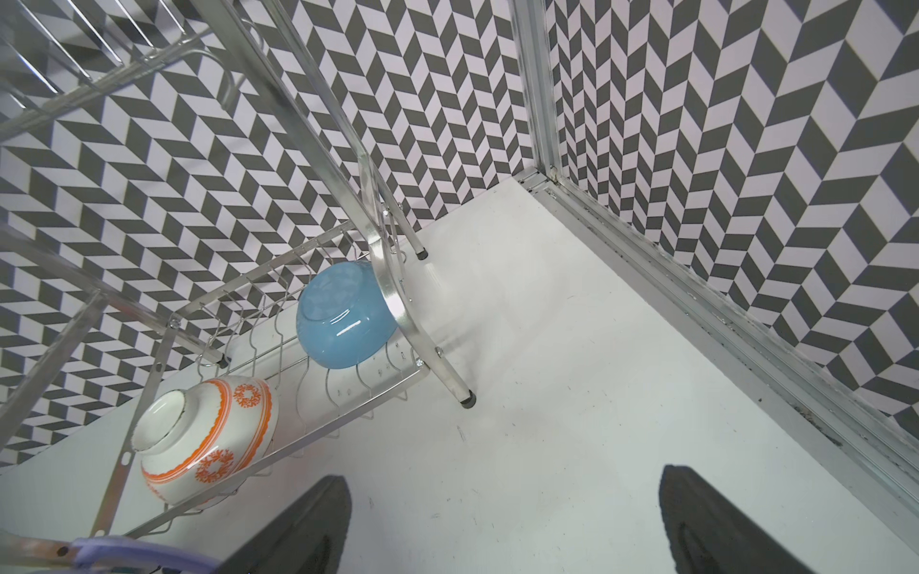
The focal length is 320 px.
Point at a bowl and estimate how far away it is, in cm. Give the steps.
Location: (346, 324)
Endpoints: (321, 271), (360, 362)
Apparent size = sqrt((360 - 321)**2 + (362 - 271)**2) = 99 px
Physical size ~ 9.5 cm
Depth = focal length * physical size / apparent size = 320 * 9.5 / 99 = 30.7 cm
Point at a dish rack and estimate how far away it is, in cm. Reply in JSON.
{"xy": [196, 329], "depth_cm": 45.6}
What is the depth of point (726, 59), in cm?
25.0
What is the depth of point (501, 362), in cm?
33.1
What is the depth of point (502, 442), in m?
0.287
